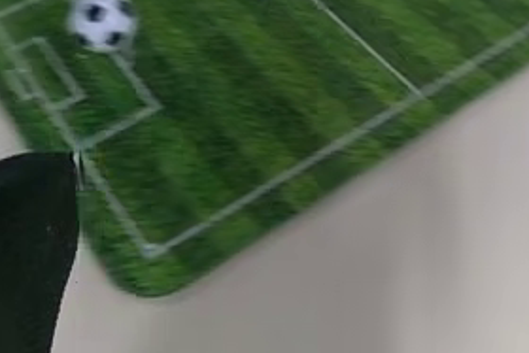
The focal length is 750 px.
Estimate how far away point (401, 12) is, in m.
0.280
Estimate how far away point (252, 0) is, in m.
0.287
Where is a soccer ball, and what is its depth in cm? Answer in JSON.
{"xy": [101, 21], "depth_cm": 27.3}
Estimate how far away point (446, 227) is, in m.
0.222
